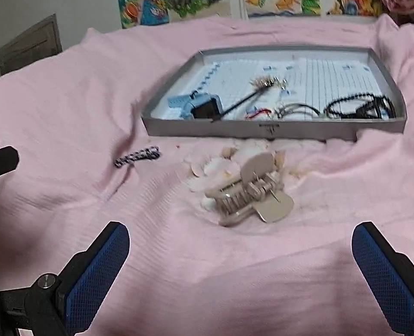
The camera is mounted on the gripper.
Of the shallow grey tray near [271, 131] and pixel [296, 97], the more distant from the viewpoint is pixel [296, 97].
The camera sees pixel [305, 168] at a depth of 9.2 inches.
The black hair stick near [246, 98] lies at roughly 14.9 inches from the camera.
The estimated distance from the shallow grey tray near [271, 131] to the blue watch near [193, 107] is 4.1 inches.
The estimated depth of pixel [203, 228] from the camera is 8.1 inches.
The blue watch near [193, 107] sits 13.2 inches from the camera.
The z-distance from the camera to pixel [258, 56] is 19.0 inches.
